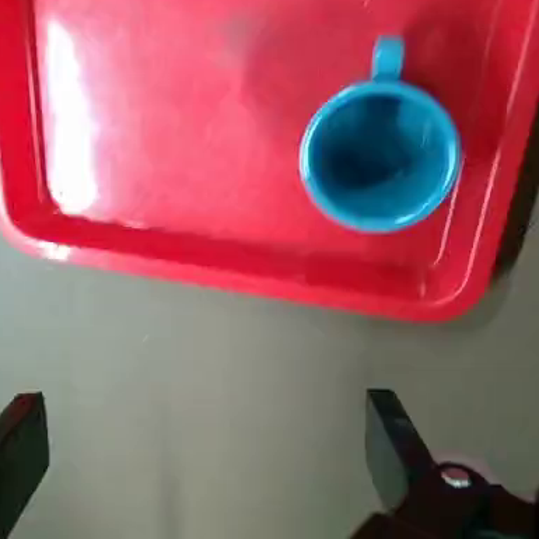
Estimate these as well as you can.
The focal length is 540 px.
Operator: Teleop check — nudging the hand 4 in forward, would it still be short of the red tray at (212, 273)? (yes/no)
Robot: yes
